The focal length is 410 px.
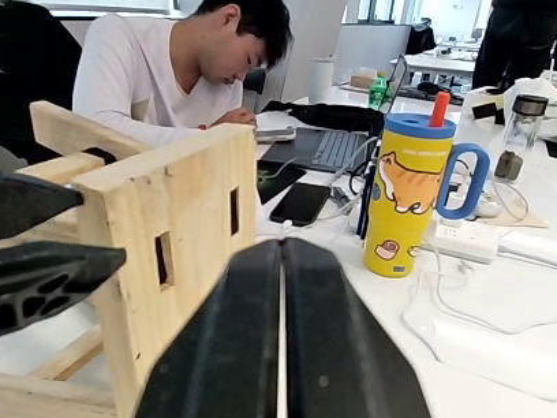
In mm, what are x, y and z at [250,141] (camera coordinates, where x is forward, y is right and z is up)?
(297, -20, 48)

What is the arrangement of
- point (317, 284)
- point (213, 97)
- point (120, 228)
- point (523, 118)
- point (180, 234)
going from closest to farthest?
point (317, 284) < point (120, 228) < point (180, 234) < point (523, 118) < point (213, 97)

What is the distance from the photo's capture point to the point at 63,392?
275mm

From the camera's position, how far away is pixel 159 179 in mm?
215

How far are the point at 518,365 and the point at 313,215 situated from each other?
382 millimetres

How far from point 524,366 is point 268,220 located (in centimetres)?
41.5

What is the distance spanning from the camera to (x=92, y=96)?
90.4cm

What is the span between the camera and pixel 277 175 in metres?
0.924

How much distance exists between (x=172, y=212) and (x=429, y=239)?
0.507 meters

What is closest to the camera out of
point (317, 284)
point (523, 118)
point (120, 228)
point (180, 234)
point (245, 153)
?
point (317, 284)

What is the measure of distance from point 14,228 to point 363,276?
1.543 ft

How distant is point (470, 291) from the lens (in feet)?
1.824

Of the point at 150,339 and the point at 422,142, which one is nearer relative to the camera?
the point at 150,339

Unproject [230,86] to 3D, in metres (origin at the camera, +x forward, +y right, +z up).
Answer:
(1.225, -0.141, 0.352)

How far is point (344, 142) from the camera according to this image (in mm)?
1161

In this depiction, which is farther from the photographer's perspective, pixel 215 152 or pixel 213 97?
pixel 213 97

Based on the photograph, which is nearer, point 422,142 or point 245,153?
point 245,153

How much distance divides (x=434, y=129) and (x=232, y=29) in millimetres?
726

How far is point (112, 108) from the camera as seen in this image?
91.4 cm

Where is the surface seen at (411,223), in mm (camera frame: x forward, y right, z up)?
(532, 170, -19)

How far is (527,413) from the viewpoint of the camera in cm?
37.6

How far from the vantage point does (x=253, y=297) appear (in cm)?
7.3

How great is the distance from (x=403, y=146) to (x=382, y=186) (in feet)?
0.188
